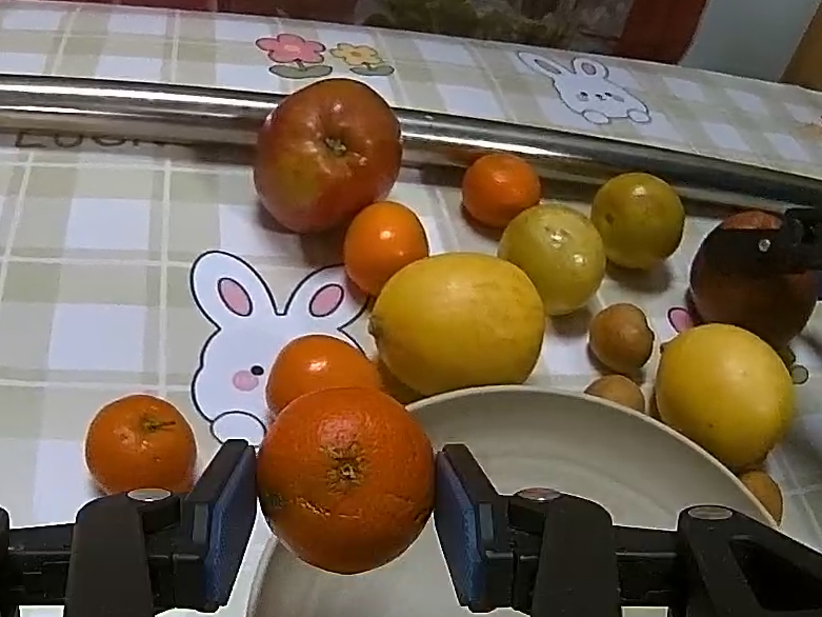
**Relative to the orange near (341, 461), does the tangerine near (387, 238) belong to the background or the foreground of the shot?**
the background

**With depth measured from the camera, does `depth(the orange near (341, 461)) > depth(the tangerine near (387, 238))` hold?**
no

